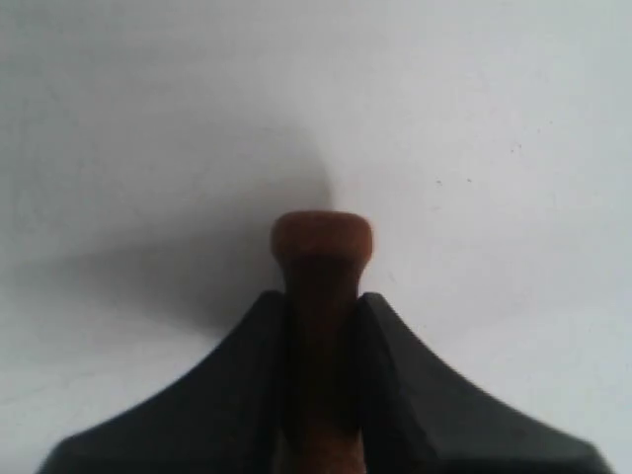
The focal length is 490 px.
[request] What depth would a depth sensor at the camera report for pixel x=353, y=97?
[reply] 13.0 cm
[request] What depth would a depth sensor at the camera report for pixel x=551, y=89?
[reply] 14.3 cm
[request] What depth would a depth sensor at the camera report for pixel x=328, y=42?
[reply] 12.9 cm
[request] What depth would a depth sensor at the camera report for pixel x=140, y=176?
[reply] 11.8 cm
[request] What depth would a depth sensor at the camera report for pixel x=417, y=138?
[reply] 13.4 cm
[request] What depth would a depth sensor at the camera report for pixel x=119, y=179?
[reply] 11.7 cm
[request] i need the depth for pixel x=284, y=344
[reply] 10.6 cm
